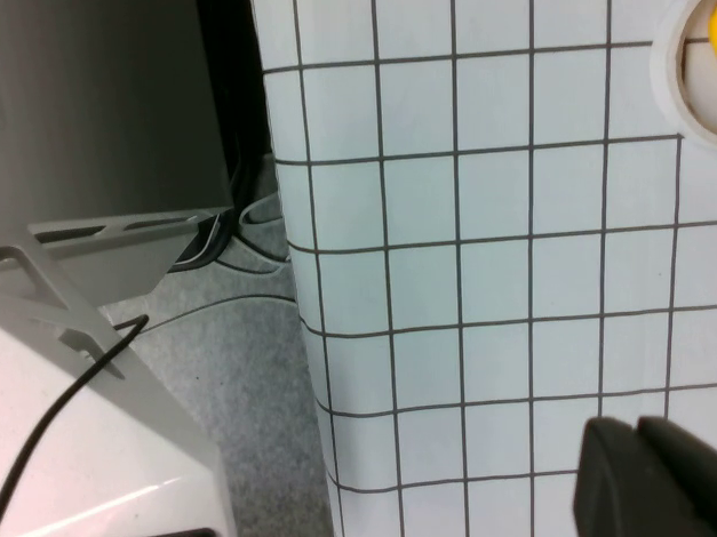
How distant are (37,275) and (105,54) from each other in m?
0.283

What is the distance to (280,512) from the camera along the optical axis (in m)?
1.222

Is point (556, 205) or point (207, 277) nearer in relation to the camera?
point (556, 205)

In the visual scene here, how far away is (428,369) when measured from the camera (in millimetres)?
403

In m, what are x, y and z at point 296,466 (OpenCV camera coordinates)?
(-0.108, 0.347, 1.203)

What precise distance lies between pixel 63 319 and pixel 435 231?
0.678 ft

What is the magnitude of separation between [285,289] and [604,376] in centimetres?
75.6

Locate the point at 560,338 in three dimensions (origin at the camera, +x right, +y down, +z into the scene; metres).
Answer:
(0.117, 0.041, 0.401)

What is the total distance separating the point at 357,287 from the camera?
38.8cm

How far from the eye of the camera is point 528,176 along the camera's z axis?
37.9 centimetres

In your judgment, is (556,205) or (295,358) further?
(295,358)

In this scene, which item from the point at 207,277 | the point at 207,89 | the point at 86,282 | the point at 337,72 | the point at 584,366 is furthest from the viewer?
the point at 207,277

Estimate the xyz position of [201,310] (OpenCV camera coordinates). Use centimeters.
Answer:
(-25.5, 6.8, 112.0)

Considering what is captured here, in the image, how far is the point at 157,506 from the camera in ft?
0.994

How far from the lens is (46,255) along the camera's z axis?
0.442 meters

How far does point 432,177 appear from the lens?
1.231 feet

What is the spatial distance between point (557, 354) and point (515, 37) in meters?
0.178

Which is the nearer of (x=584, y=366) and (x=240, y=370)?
(x=584, y=366)

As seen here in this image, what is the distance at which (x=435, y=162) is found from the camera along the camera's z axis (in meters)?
0.374

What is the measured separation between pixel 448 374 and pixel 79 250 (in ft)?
1.446

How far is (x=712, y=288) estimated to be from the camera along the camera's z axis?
0.402 metres

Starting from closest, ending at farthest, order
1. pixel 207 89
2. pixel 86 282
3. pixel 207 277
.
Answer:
pixel 86 282
pixel 207 89
pixel 207 277

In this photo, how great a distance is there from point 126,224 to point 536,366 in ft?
1.424
